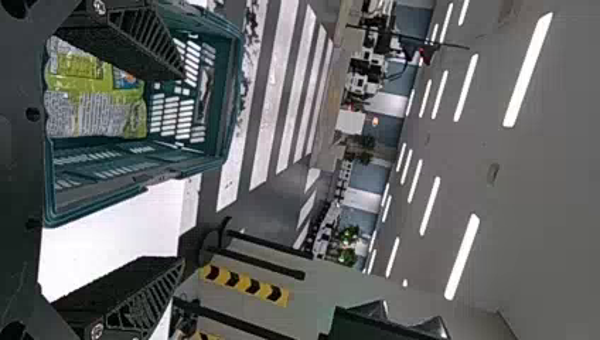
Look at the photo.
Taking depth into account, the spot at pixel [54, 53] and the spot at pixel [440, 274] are 5.3 m apart.
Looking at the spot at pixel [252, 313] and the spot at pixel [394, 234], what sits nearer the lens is the spot at pixel [252, 313].
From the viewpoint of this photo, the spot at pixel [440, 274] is 4.7 m away.
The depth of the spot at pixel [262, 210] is 4.1 m.
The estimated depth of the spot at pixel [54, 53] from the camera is 0.3 m.
